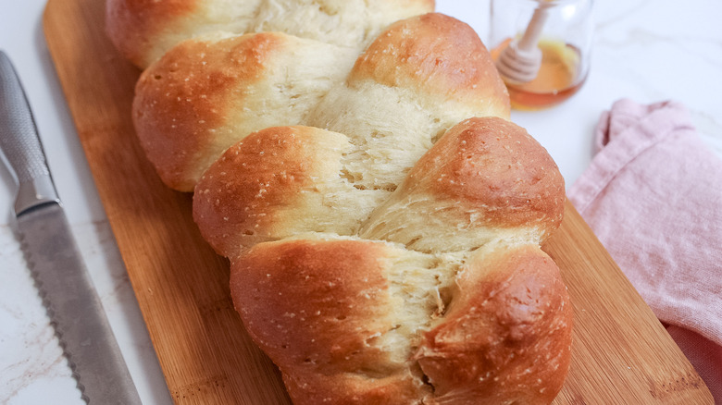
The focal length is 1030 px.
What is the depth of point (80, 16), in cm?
62.5
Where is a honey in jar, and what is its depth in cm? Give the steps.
Location: (548, 77)
Opposite edges: (510, 98), (580, 56)
Apparent span = sqrt((580 - 510)^2 + (98 - 56)^2) = 82 px
Real span ≈ 4.8 cm
Distance = focal length * real span / apparent span = 1030 * 4.8 / 82 = 60.3 cm
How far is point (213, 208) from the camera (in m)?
0.491
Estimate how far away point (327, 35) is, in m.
0.533
